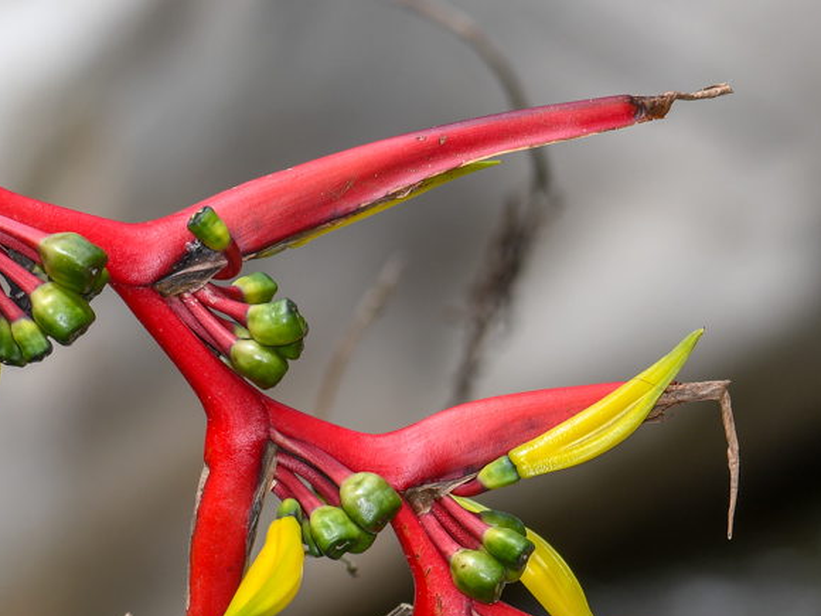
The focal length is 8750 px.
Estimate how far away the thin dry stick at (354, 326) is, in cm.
248.2
